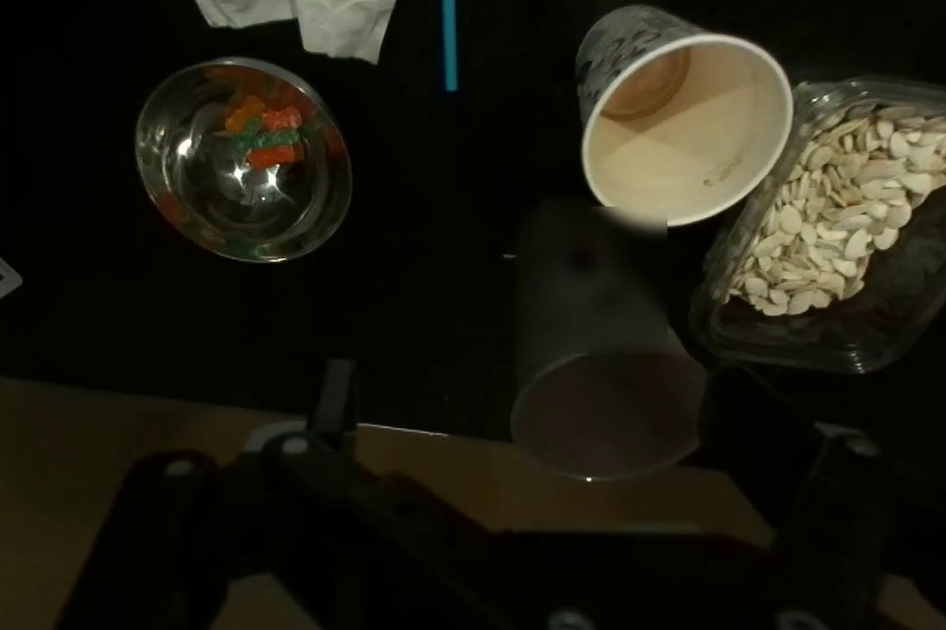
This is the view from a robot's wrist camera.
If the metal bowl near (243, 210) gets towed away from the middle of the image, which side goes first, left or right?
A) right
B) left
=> B) left
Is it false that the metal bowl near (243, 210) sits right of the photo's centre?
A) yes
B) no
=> A) yes
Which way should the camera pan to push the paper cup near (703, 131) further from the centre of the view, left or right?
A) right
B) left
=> B) left
